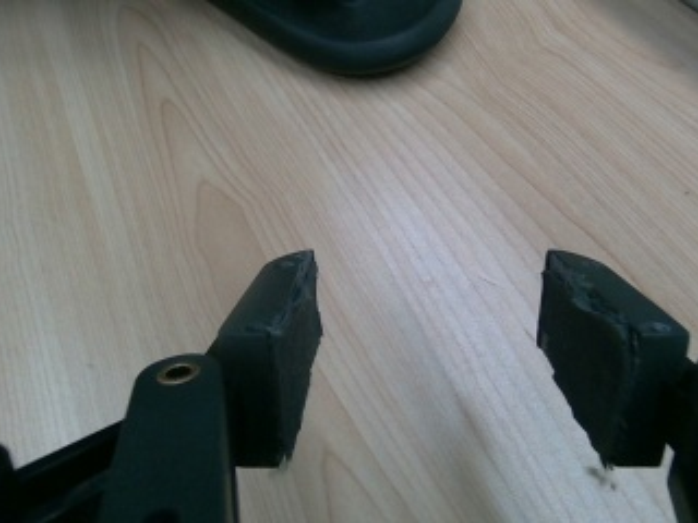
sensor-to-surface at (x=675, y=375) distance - 6.7 centimeters
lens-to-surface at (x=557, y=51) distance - 22.6 centimeters
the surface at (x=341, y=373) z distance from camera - 16.7 centimeters
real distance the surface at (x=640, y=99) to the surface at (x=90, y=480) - 24.2 centimeters
